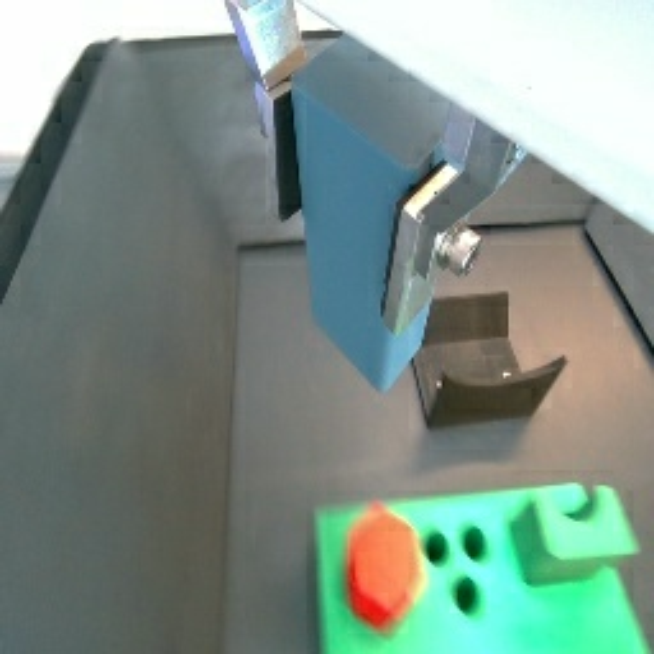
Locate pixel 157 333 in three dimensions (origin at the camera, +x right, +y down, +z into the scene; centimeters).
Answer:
(-15.5, 0.3, 38.2)

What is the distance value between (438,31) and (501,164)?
36 millimetres

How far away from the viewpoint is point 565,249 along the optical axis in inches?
21.93

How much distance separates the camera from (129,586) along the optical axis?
28.3 centimetres

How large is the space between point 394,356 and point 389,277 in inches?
2.27

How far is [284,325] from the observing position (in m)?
0.488

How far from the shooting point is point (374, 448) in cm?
41.3

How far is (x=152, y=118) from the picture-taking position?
49.4 cm

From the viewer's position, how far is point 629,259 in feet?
1.733

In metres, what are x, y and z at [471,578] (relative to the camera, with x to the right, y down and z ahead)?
(0.118, 0.145, 0.308)

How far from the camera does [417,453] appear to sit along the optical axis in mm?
410

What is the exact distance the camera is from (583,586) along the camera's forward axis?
305mm

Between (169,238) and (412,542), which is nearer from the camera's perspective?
(412,542)

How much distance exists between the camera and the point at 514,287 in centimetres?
52.1

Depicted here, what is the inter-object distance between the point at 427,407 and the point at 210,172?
14.09 inches

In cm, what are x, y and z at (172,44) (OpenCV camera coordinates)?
(-19.6, -28.5, 52.8)

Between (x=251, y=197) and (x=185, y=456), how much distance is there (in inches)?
11.22

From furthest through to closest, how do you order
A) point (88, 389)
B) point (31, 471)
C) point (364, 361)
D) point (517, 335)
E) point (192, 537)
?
1. point (517, 335)
2. point (192, 537)
3. point (88, 389)
4. point (31, 471)
5. point (364, 361)

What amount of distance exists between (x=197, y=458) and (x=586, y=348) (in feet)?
1.478

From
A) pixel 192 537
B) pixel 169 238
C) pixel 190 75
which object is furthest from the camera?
pixel 190 75

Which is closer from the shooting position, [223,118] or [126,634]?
[126,634]

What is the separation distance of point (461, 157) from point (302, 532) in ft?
1.067
